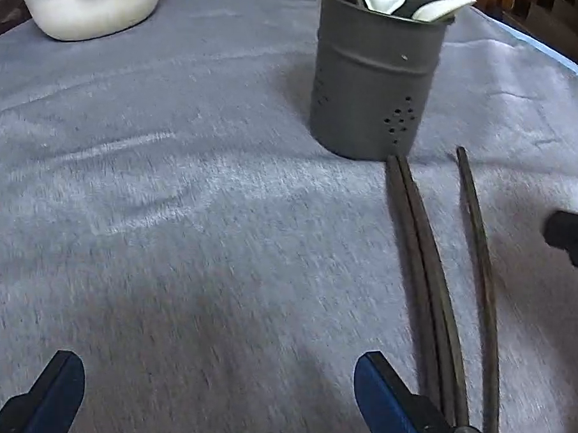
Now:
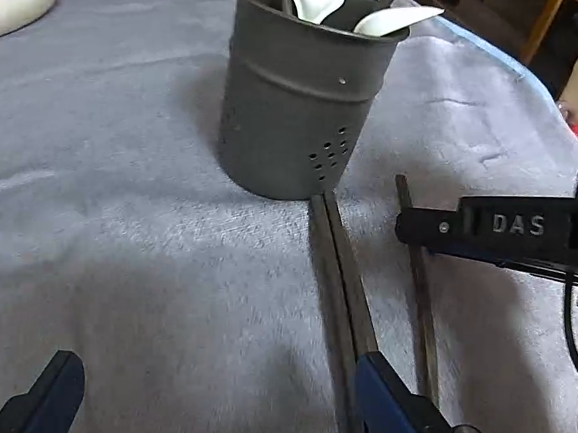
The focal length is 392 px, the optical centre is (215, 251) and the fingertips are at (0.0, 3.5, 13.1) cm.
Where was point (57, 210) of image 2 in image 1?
[179, 159]
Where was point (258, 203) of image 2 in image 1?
[344, 161]
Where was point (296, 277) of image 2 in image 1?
[376, 218]
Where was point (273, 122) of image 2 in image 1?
[353, 92]
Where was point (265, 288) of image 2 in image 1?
[350, 224]
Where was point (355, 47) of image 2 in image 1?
[413, 30]
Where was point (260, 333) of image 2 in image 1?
[346, 257]
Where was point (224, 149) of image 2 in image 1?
[315, 119]
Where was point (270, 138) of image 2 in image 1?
[352, 105]
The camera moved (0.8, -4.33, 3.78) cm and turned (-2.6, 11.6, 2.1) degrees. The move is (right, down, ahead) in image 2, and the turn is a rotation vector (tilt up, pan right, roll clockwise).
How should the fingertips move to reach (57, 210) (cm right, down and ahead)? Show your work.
Match in image 1: (179, 159)
Lens distortion: small
With the camera's turn undone = (179, 159) rotated by (2.6, -11.6, -2.1) degrees = (91, 139)
Shift in y = 139 - 210 = -71 px
Pixels from centre = 139 - 251 = -112 px
Depth = (focal length · move down - pixels from centre · move ahead) / shift = (392 · (-4.33) - (-112) · 3.78) / (-71) = (-1697.36 - (-423.36)) / (-71) = -1274 / (-71) = 17.9 cm
Right of the camera ≈ -7.7 cm
Down from the camera ≈ -2.0 cm
Offset = (right, down, depth) - fingertips = (-7.7, -2.0, 17.9) - (0.0, 3.5, 13.1) = (-7.7, -5.5, 4.8) cm
Would the fingertips close on that exact spot? no
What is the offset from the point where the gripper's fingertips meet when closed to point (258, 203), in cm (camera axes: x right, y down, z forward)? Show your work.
Match in image 1: (344, 161)
Lens distortion: too large to triangulate
Depth by eye ≈ 20.2 cm
Right of the camera = (x - centre x) · depth / focal length = (258 - 215) · 20.2 / 392 = 2.2 cm
Down from the camera = (y - centre y) · depth / focal length = (203 - 251) · 20.2 / 392 = -2.5 cm
Offset = (right, down, depth) - fingertips = (2.2, -2.5, 20.2) - (0.0, 3.5, 13.1) = (2.2, -6.0, 7.1) cm
Would the fingertips close on that exact spot? no
